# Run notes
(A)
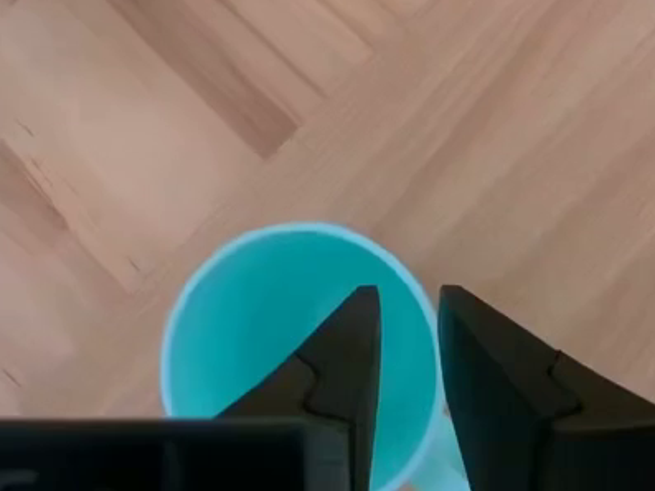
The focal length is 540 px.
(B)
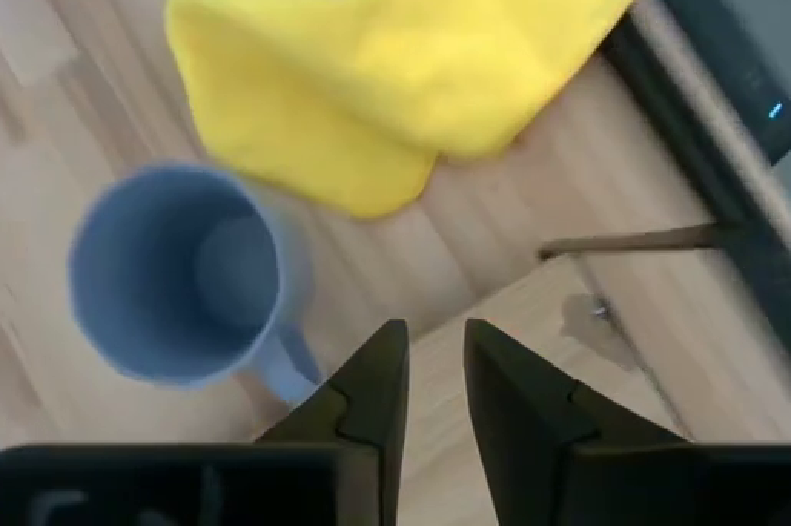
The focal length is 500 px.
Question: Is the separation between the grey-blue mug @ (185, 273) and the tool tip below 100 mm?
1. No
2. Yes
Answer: 1. No

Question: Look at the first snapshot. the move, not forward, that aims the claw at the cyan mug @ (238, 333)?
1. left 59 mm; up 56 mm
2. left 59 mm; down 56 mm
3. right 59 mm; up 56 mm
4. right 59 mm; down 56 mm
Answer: 2. left 59 mm; down 56 mm

